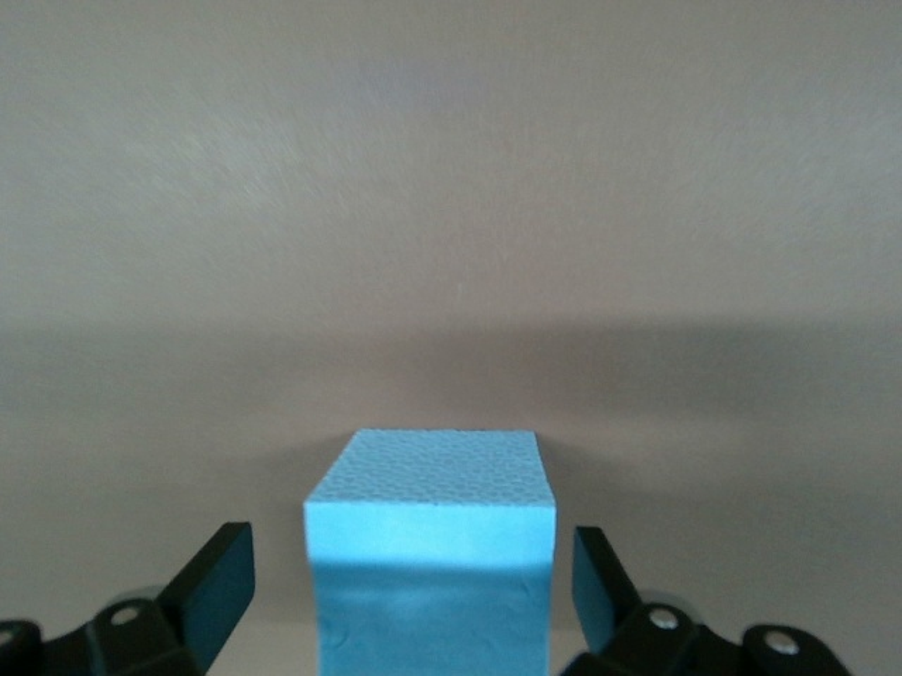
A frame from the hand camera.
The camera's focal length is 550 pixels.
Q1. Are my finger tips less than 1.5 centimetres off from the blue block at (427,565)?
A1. no

